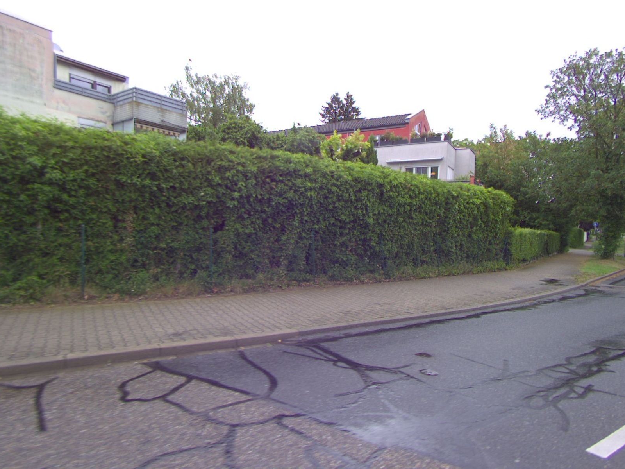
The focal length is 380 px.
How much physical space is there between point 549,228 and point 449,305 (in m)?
24.5

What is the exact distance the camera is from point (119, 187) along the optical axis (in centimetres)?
709

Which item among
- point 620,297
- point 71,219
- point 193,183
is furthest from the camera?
point 620,297

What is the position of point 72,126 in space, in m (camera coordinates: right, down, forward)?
(-4.55, -1.97, 7.07)

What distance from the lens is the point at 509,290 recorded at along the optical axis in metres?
10.4

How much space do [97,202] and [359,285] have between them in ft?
20.4

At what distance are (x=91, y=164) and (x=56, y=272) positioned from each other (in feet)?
6.44

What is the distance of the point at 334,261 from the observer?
412 inches

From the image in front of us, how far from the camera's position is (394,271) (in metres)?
11.5

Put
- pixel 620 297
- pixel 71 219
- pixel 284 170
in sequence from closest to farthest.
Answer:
pixel 71 219 → pixel 284 170 → pixel 620 297

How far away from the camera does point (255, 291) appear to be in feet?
26.9

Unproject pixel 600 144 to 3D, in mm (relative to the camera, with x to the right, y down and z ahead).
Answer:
(17428, -5261, 24331)

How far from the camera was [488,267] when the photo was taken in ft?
50.5

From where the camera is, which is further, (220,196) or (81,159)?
(220,196)

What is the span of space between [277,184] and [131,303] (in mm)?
3959

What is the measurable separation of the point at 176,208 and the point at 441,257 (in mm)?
9614

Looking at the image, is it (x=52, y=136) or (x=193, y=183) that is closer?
(x=52, y=136)

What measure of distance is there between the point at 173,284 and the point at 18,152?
3.39m

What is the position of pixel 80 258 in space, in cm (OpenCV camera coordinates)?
(-429, 43, 688)

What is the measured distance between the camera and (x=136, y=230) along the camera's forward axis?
737 cm

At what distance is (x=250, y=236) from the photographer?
8.79 m

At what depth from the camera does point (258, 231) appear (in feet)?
29.2

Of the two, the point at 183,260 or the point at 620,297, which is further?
the point at 620,297
